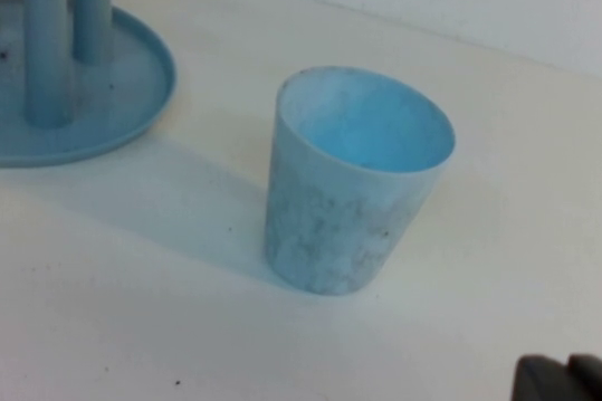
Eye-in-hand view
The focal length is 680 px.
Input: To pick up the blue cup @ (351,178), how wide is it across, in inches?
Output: 2.8
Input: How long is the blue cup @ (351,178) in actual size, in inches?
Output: 4.2
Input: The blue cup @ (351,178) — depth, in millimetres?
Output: 271
